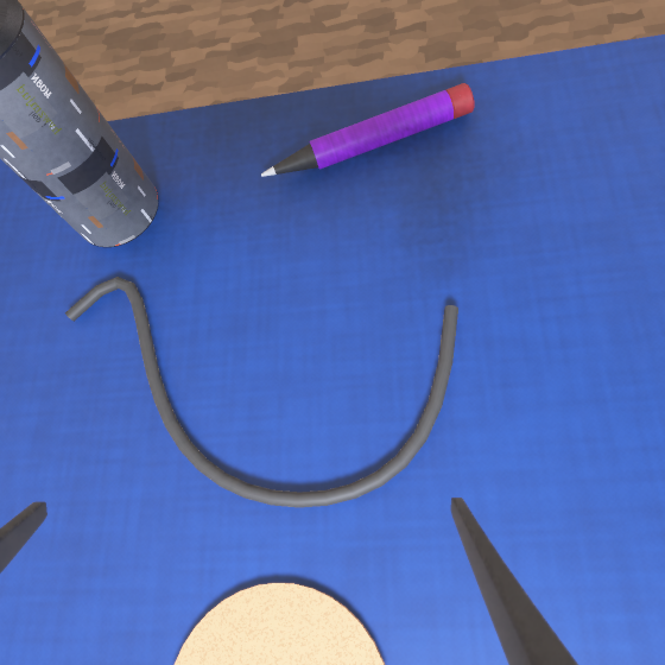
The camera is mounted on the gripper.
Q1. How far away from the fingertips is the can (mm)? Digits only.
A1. 210

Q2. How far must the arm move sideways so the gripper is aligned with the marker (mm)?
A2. right by 51

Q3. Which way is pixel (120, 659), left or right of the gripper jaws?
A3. left

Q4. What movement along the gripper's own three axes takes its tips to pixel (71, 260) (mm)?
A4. left by 133 / up by 51 / forward by 211

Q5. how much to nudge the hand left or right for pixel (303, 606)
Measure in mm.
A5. right by 11

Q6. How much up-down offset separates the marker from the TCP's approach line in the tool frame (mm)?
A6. up by 124

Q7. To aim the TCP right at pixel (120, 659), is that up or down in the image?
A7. down

